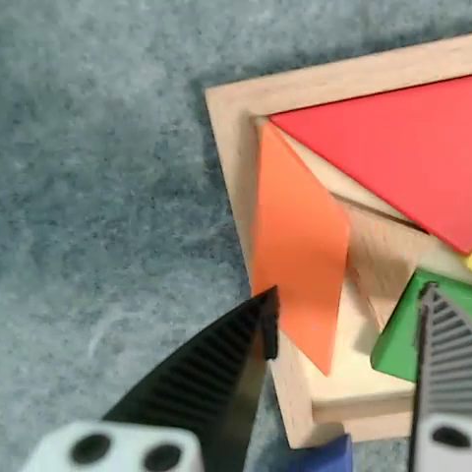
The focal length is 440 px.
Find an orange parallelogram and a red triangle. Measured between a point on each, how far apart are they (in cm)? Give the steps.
Orange parallelogram: at (301, 225), depth ≈ 12.0 cm
Red triangle: at (449, 151), depth ≈ 12.1 cm
Gap in the image plane ≈ 4.5 cm
Depth gap = 12.1 − 12.0 = 0.1 cm
Distance = √(gap in the image plane² + depth gap²) = √(4.5² + 0.1²) = 4.5 cm
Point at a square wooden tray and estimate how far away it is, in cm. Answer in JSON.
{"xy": [362, 402], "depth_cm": 15.3}
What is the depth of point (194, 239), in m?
0.14
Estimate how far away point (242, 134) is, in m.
0.12
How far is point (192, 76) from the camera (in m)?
0.13
